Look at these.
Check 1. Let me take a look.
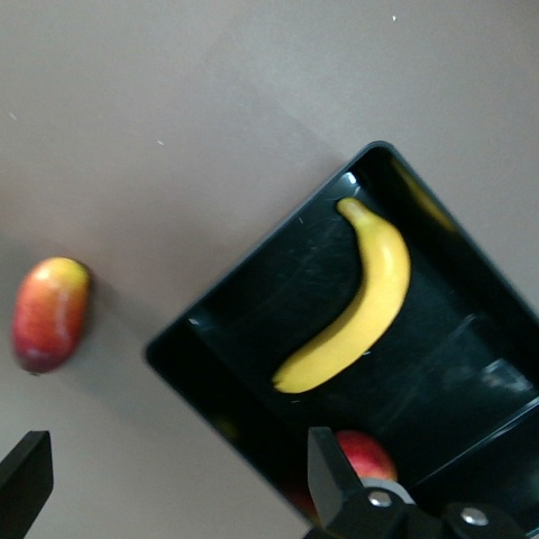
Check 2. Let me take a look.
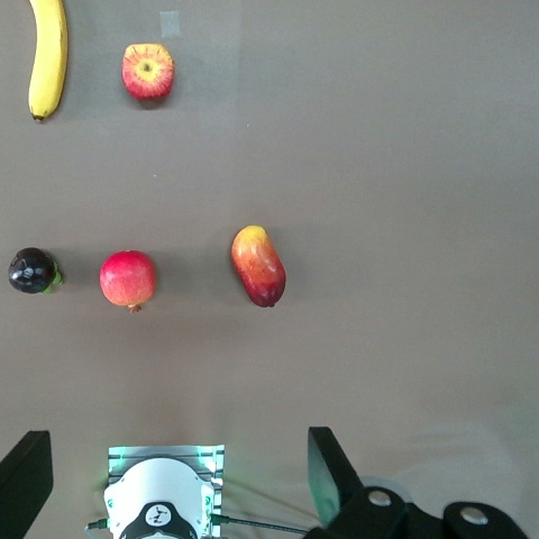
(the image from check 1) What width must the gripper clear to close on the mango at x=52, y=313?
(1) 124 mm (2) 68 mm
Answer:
(2) 68 mm
